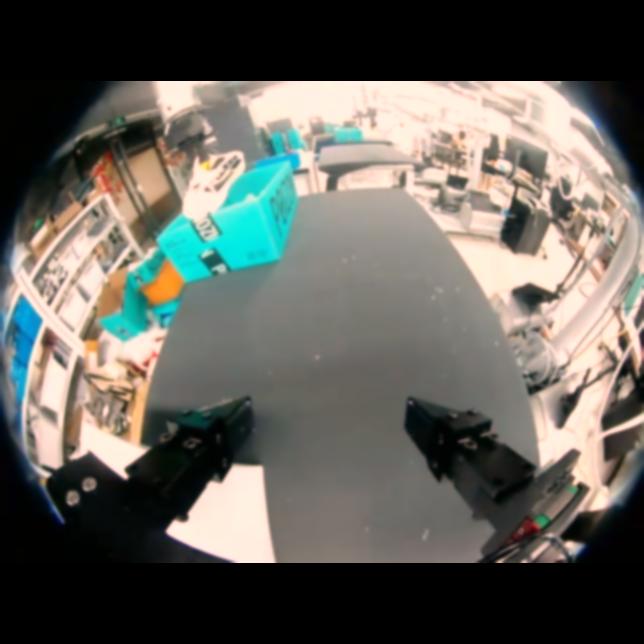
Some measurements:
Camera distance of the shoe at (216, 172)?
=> 337 mm
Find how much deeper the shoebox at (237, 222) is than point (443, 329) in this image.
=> 60 mm
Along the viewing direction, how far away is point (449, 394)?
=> 242 mm
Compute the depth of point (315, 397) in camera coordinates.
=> 271 mm
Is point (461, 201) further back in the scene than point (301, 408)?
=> yes
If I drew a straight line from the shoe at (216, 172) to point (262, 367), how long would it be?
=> 445 mm
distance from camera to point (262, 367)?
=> 308 mm
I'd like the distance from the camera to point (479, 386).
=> 237 mm
